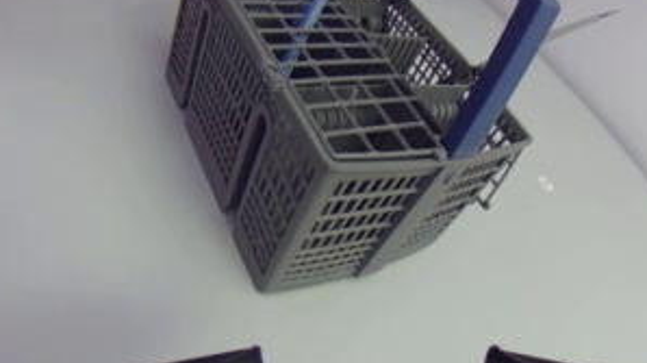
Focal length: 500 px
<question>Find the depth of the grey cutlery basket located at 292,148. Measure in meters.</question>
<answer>0.227 meters</answer>
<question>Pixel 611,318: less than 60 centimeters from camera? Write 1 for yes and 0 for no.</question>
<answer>1</answer>
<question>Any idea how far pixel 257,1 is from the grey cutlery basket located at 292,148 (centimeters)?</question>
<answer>9.6 centimeters</answer>
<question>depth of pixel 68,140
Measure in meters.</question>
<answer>0.306 meters</answer>
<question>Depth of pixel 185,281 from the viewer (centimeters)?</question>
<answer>27.1 centimeters</answer>
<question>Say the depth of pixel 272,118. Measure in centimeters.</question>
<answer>23.9 centimeters</answer>
